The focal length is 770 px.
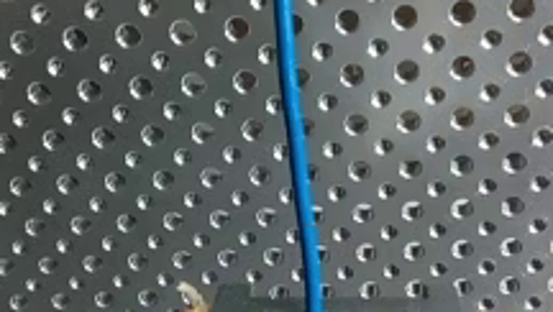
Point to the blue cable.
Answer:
(295, 126)

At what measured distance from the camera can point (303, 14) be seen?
27.8 centimetres

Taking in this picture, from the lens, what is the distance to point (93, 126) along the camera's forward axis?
310 mm

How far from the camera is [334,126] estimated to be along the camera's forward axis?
29.6cm

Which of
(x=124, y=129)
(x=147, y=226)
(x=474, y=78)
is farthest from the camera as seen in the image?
(x=147, y=226)

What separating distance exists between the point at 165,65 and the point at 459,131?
0.373 feet

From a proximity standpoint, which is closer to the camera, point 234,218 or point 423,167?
point 423,167

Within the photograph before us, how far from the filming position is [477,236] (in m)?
0.311

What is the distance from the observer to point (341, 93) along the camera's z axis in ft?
0.951

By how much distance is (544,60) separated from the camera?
27.4 centimetres

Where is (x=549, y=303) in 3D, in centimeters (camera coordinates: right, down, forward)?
(11.8, 6.3, 32.2)

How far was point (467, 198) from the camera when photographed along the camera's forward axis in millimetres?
303

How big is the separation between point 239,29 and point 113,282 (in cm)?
13.2

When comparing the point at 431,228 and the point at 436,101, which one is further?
the point at 431,228

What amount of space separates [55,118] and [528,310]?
0.697 feet

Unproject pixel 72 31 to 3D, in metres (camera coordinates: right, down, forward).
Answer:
(-0.074, -0.045, 0.294)

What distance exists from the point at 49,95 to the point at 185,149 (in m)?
0.055

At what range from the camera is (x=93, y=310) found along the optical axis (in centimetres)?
35.4
